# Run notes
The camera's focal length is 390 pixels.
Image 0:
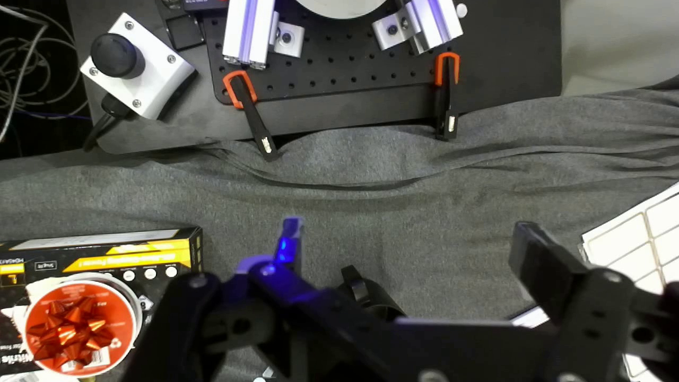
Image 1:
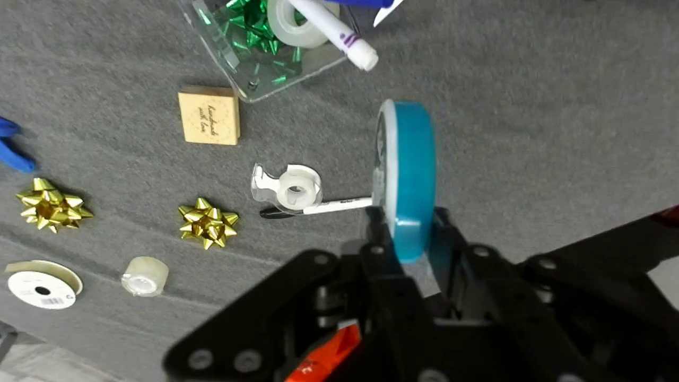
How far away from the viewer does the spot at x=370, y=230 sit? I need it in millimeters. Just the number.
149
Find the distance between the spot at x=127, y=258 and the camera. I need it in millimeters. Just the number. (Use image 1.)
525
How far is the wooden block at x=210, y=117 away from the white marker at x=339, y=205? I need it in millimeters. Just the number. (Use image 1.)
178
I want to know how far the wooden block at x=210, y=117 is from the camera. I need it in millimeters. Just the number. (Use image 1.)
368
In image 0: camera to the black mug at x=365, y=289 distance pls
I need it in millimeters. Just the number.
426
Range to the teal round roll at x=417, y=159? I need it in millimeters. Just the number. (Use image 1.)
157
